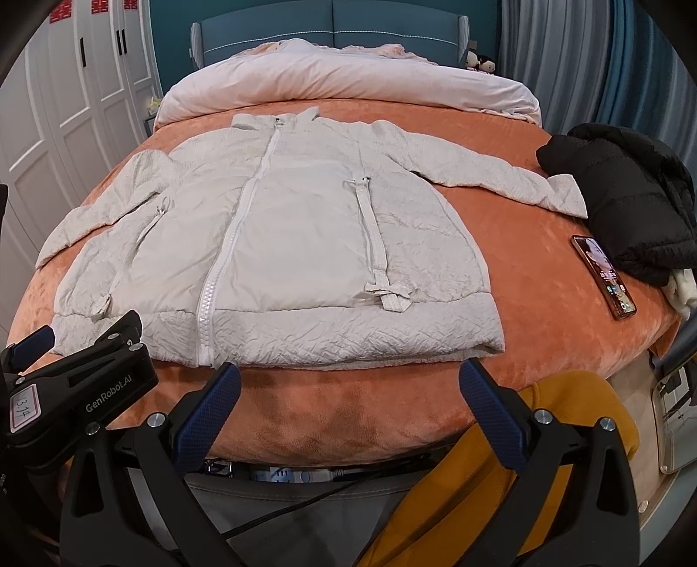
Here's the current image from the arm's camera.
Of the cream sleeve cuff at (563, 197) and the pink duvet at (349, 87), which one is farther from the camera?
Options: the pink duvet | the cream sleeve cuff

the pink duvet

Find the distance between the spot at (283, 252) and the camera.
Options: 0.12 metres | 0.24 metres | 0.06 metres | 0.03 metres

0.24 metres

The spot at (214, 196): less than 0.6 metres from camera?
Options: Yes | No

Yes

